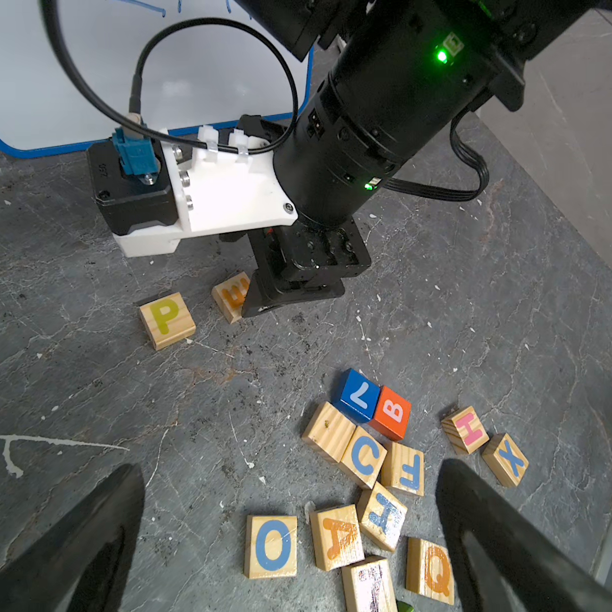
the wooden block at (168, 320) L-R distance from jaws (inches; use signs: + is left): 3
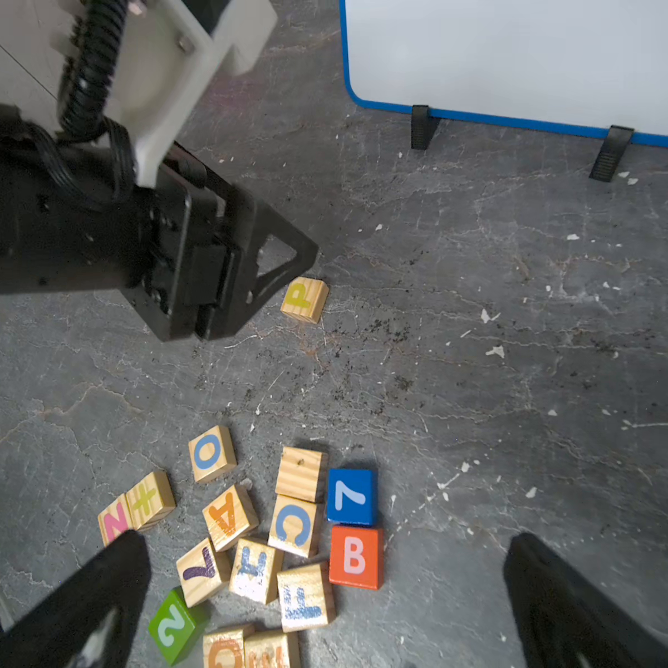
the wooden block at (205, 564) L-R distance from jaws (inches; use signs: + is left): 3
